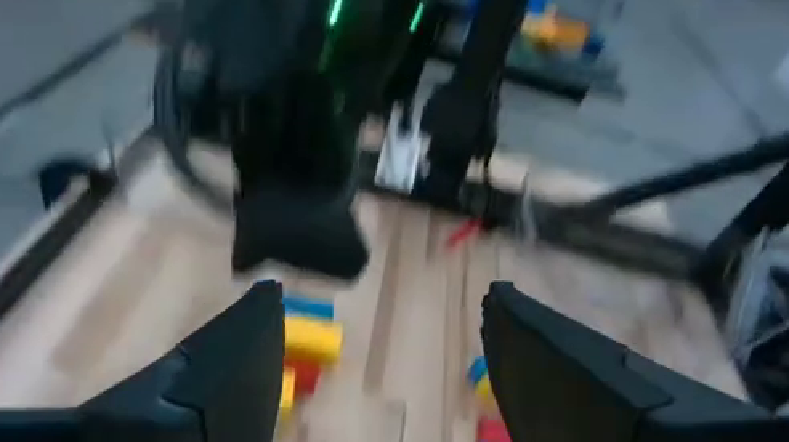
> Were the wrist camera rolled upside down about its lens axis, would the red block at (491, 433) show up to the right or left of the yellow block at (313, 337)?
left
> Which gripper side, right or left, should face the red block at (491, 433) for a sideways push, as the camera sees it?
right
